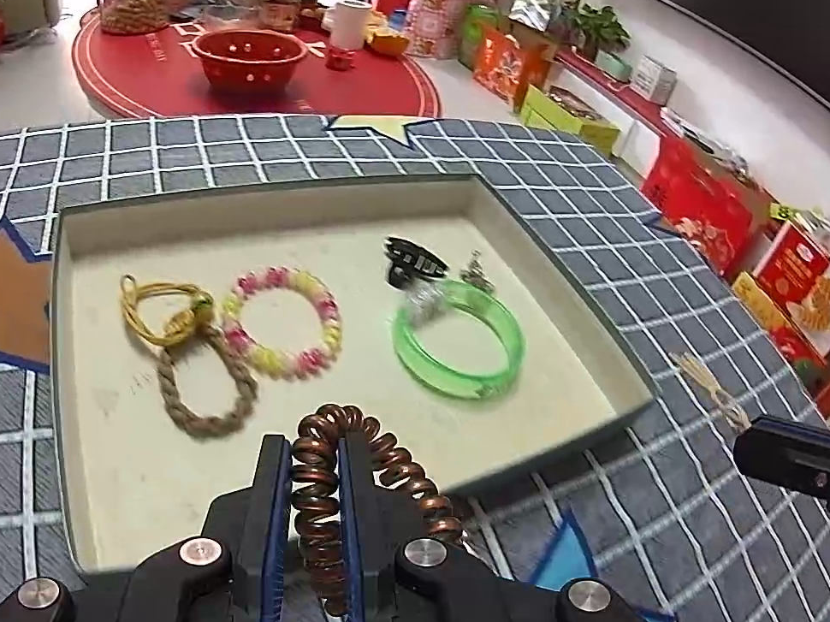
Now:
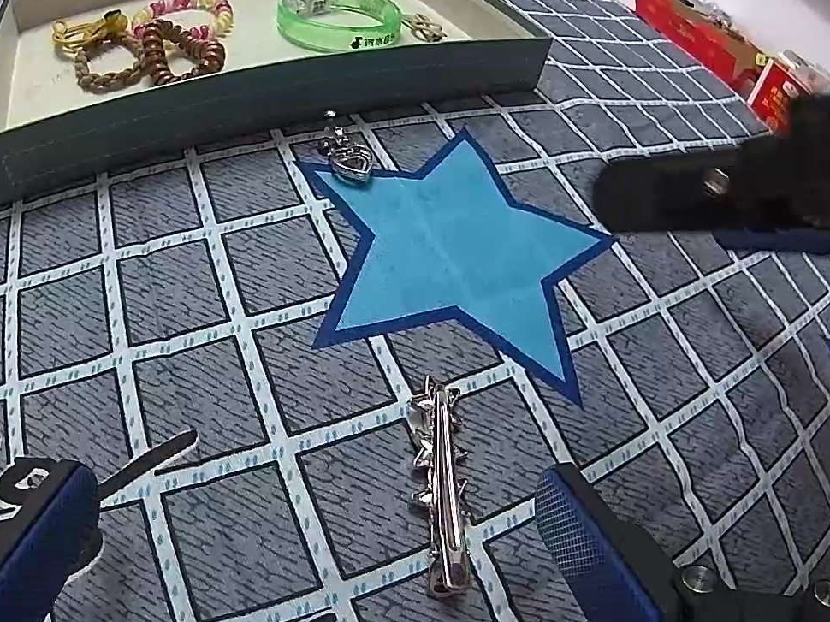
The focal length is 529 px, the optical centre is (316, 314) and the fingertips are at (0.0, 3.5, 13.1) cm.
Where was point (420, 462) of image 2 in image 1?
out of view
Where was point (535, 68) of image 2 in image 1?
[637, 418]
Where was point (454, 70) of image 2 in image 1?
[576, 440]
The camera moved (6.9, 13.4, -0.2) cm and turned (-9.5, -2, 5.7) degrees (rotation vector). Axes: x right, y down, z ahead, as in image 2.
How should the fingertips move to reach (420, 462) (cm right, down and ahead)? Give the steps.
Same point in image 1: out of view, so can't triangulate
Depth: about 13.9 cm
Right of the camera: about 2.8 cm
Down from the camera: about 4.1 cm
Offset = (right, down, depth) - fingertips = (2.8, 4.1, 13.9) - (0.0, 3.5, 13.1) = (2.8, 0.6, 0.8) cm
Would closing now pinch that exact spot? maybe
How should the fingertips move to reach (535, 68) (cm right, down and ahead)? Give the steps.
Same point in image 1: (637, 418)
Lens distortion: too large to triangulate
Depth: about 25.1 cm
Right of the camera: about 12.0 cm
Down from the camera: about -13.6 cm
Offset = (right, down, depth) - fingertips = (12.0, -13.6, 25.1) - (0.0, 3.5, 13.1) = (12.0, -17.1, 12.0) cm
Would closing now pinch that exact spot? no
